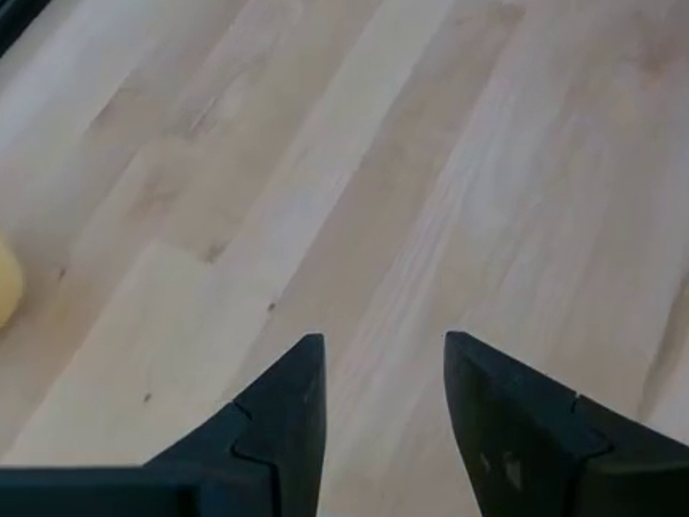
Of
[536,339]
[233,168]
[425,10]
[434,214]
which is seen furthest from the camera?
[425,10]

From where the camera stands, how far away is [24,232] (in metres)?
0.327

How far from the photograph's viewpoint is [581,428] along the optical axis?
0.217 ft

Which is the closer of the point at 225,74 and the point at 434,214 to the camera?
the point at 434,214

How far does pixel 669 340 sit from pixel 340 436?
17.1 cm

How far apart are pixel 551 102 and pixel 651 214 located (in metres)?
0.089

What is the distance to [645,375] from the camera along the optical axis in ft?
0.832

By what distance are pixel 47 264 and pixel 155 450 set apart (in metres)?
0.139

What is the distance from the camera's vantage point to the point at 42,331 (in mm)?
299

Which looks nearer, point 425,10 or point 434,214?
point 434,214

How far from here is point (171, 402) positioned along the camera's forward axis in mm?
275

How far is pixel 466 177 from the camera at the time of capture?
0.305 m

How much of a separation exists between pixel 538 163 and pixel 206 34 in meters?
0.249

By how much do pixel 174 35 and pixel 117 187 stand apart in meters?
0.128

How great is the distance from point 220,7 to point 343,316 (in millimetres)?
258

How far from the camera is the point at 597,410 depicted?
0.071 meters

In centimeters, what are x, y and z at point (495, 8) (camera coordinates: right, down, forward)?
(10.2, -16.9, 35.0)

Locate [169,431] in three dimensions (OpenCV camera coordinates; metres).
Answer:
(-0.092, 0.091, 0.269)

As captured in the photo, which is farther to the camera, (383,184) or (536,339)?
(383,184)

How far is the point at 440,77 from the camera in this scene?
334 millimetres

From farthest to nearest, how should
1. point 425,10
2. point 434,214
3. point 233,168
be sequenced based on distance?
point 425,10
point 233,168
point 434,214

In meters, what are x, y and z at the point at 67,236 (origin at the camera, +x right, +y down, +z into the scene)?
(-0.176, -0.014, 0.322)

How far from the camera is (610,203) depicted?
11.38 inches
